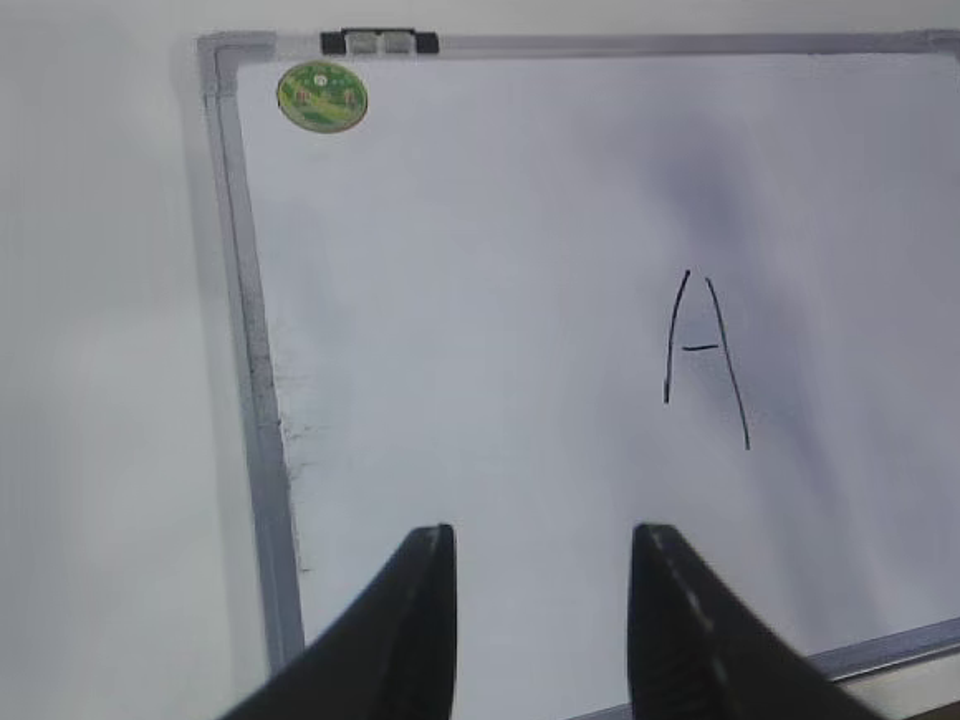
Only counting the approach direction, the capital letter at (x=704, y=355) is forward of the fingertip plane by 38.1 cm.
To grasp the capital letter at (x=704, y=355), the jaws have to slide right.
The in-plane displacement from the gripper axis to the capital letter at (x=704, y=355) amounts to 10.4 cm right and 9.9 cm down.
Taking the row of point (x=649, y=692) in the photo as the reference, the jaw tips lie above it.
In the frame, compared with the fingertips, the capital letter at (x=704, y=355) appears higher.
